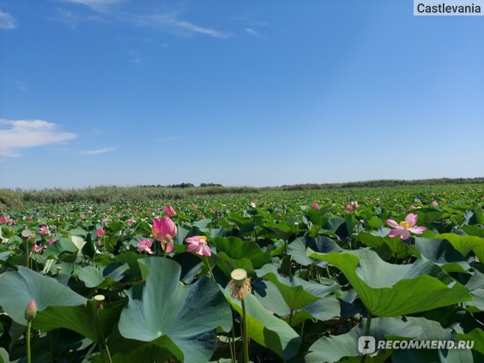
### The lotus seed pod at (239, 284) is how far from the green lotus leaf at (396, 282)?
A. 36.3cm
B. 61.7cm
B

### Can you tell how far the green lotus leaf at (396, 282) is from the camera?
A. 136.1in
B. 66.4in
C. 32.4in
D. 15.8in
B

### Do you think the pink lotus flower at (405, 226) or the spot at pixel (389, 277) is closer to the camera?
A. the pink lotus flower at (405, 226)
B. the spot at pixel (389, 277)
B

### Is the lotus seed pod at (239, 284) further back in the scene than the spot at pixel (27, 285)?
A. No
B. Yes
A

